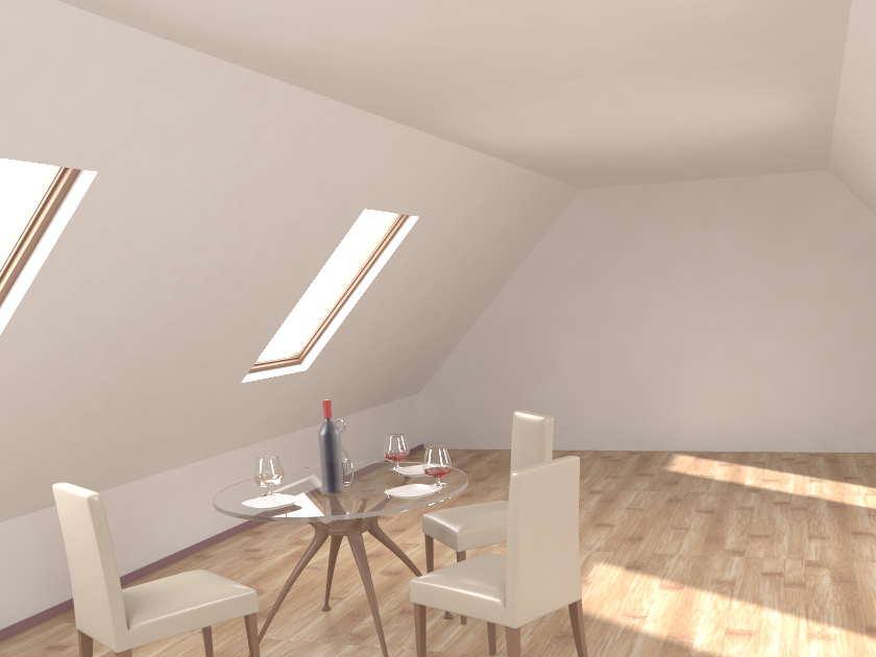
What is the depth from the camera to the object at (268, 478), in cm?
431.6
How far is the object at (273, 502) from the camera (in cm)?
410.9
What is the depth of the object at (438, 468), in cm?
435.4
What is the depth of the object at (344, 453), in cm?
444.5
